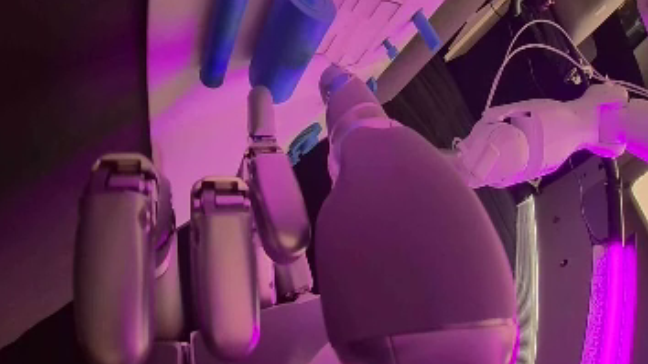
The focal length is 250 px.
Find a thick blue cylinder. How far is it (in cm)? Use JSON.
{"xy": [290, 35], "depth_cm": 11.5}
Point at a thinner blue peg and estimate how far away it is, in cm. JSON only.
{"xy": [226, 26], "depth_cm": 9.7}
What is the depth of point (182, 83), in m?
0.126
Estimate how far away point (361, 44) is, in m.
0.203
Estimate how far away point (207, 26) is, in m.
0.109
